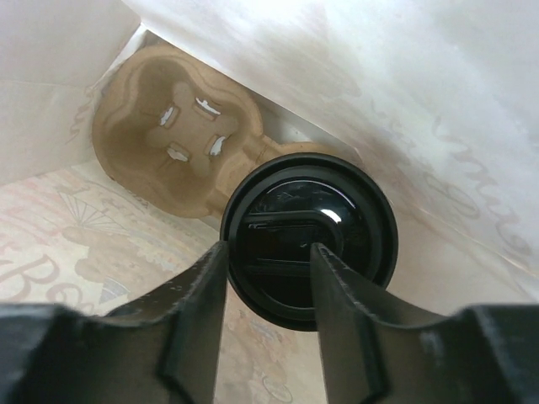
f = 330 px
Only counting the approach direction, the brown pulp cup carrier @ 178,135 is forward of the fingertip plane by 124 millimeters.
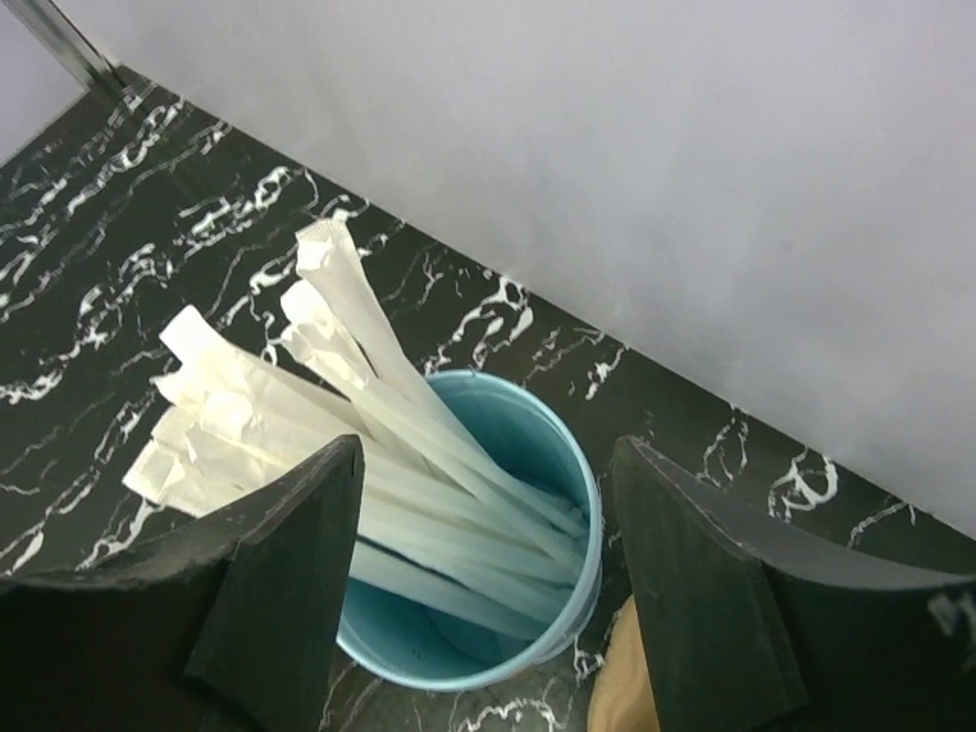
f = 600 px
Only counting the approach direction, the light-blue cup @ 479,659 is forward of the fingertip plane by 6 millimeters.
